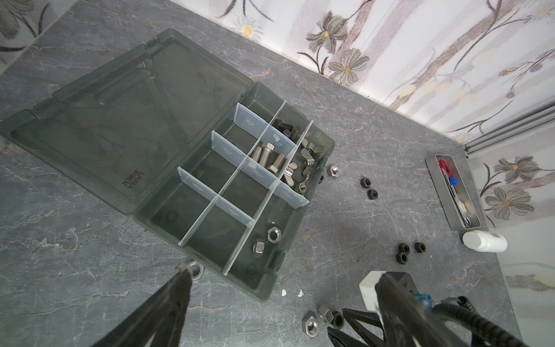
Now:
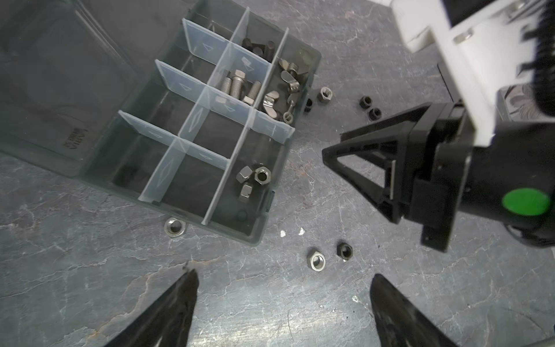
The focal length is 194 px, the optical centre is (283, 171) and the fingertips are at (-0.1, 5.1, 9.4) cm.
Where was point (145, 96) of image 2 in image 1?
[196, 154]
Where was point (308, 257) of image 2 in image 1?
[303, 321]
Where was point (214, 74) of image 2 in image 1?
[253, 147]
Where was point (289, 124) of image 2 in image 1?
[303, 194]
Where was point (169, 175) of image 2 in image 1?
[199, 223]
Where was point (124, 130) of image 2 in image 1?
[174, 180]
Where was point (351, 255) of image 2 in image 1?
[342, 325]
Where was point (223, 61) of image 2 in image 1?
[261, 137]
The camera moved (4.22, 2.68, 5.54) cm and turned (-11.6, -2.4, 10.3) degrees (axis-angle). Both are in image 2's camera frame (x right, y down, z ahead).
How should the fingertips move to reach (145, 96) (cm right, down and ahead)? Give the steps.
In image 1: (196, 154)
Lens distortion: small
With the camera's turn undone = (196, 154) rotated by (11.6, 2.4, -10.3) degrees = (198, 130)
Shift in x = 198 − 145 = 53 px
Pixels from centre = 198 − 283 = -85 px
Depth = (focal length × move right − pixels from centre × move ahead) / shift = (194 × 4.22 − (-85) × 5.54) / 53 = (818.68 − (-470.9)) / 53 = 1289.58 / 53 = 24.3 cm
Right of the camera ≈ -17.4 cm
Down from the camera ≈ -8.8 cm
From the fingertips = (right, down, depth) − fingertips = (-17.4, -8.8, 24.3) − (-0.1, 5.1, 9.4) = (-17.3, -13.9, 14.9) cm
Between the fingers? no
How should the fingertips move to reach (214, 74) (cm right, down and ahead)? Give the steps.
In image 1: (253, 147)
Lens distortion: small
With the camera's turn undone = (253, 147) rotated by (11.6, 2.4, -10.3) degrees = (253, 111)
Shift in x = 253 − 214 = 39 px
Pixels from centre = 253 − 283 = -30 px
Depth = (focal length × move right − pixels from centre × move ahead) / shift = (194 × 4.22 − (-30) × 5.54) / 39 = (818.68 − (-166.2)) / 39 = 984.88 / 39 = 25.3 cm
Right of the camera ≈ -9.1 cm
Down from the camera ≈ -11.9 cm
From the fingertips = (right, down, depth) − fingertips = (-9.1, -11.9, 25.3) − (-0.1, 5.1, 9.4) = (-9.0, -17.0, 15.9) cm
Between the fingers? no
